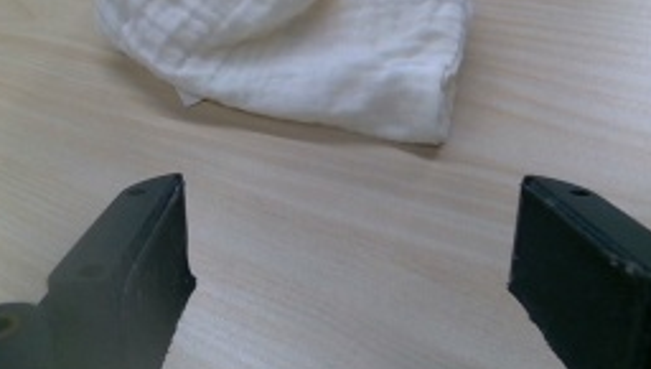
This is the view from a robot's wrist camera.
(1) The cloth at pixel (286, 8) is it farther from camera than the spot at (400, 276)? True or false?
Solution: True
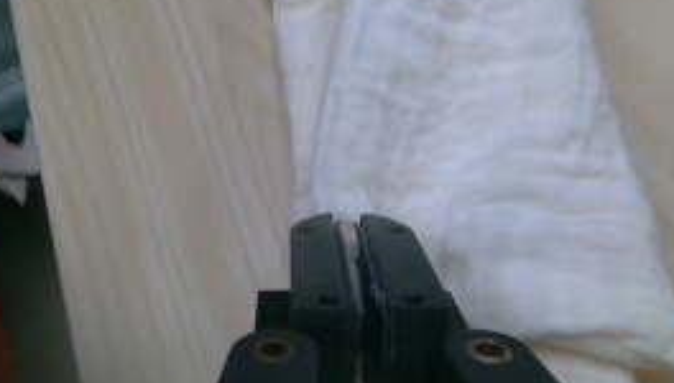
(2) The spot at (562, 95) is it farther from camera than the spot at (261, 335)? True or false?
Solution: True
